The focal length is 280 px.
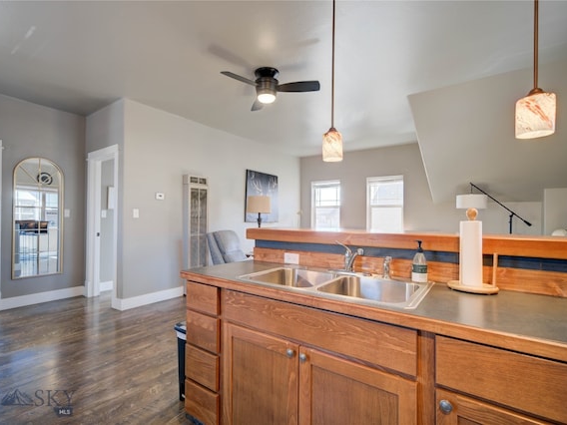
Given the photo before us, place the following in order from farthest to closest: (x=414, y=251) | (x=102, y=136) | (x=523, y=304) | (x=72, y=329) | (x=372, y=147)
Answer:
(x=372, y=147)
(x=102, y=136)
(x=72, y=329)
(x=414, y=251)
(x=523, y=304)

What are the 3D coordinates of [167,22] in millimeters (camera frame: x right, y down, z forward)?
(-885, -1440, 2119)

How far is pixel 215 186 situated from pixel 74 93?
2.20m

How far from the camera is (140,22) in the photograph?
2116mm

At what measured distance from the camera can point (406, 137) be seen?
17.1 ft

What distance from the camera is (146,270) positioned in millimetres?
3723

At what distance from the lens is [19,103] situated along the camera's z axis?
349 cm

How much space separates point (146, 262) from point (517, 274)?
12.4 feet

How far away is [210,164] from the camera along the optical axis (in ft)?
15.2

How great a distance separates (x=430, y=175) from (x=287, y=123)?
2437 millimetres

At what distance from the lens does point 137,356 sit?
2.37m

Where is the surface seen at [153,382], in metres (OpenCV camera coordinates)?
(-0.95, 1.23, 2.02)

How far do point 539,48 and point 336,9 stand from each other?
6.36ft

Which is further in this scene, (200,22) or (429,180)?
(429,180)

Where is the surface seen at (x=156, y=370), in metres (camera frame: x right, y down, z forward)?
(-1.00, 1.23, 2.18)

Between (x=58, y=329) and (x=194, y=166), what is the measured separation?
8.60 ft

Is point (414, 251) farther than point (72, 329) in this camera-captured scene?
No

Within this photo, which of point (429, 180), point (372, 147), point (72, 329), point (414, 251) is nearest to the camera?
point (414, 251)

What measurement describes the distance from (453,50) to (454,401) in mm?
2778

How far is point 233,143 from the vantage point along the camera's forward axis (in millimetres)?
5069

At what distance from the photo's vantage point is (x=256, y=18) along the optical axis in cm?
209

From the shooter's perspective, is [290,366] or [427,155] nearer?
[290,366]

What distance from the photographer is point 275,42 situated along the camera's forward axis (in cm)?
237
